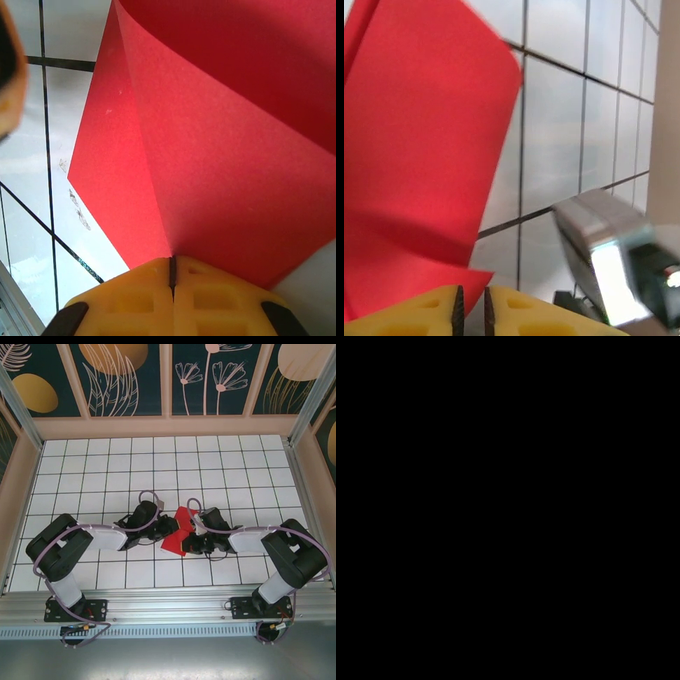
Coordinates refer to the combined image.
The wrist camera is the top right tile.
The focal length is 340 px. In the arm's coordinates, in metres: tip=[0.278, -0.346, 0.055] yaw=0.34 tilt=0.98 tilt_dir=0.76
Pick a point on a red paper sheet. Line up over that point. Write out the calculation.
Red paper sheet: at (402, 141)
Spot straight below the gripper: (367, 263)
Gap right in the image ≈ 0.017 m
Gap up in the image ≈ 0.043 m
Image right, in the arm's axes = (cos(yaw), sin(yaw)) = (cos(0.34), sin(0.34)) = (0.943, 0.333)
Image up, in the arm's axes = (-sin(yaw), cos(yaw)) = (-0.333, 0.943)
Move = gap right × image right + gap up × image up = 0.017 × (0.943, 0.333) + 0.043 × (-0.333, 0.943) = (0.002, 0.046) m
Target = tip + move = (0.278, -0.346) + (0.002, 0.046) = (0.280, -0.300) m
Length of the move = √(0.002² + 0.046²) = 0.046 m
Already lined up (within 0.02 m)? 0.046 ≥ 0.02, so no
